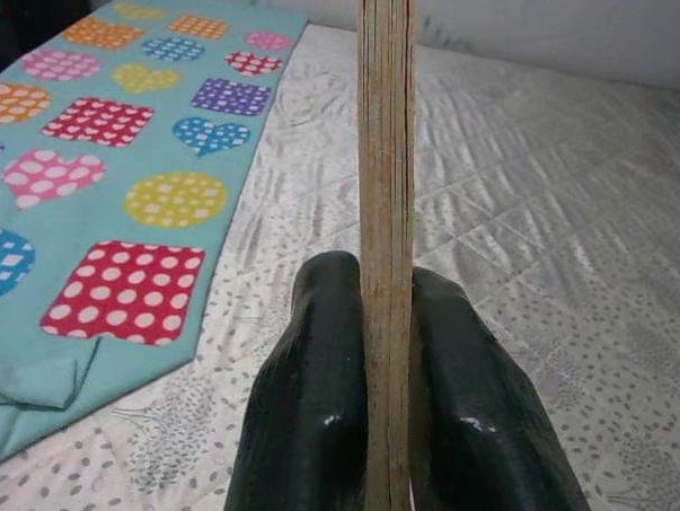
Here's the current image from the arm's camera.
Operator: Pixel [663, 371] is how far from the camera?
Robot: Around 537 mm.
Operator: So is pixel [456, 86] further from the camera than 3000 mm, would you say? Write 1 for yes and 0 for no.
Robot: 0
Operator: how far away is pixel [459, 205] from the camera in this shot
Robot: I'd say 735 mm.
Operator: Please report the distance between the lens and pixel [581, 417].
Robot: Estimated at 472 mm.
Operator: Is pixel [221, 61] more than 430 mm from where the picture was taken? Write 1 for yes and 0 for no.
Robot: 1
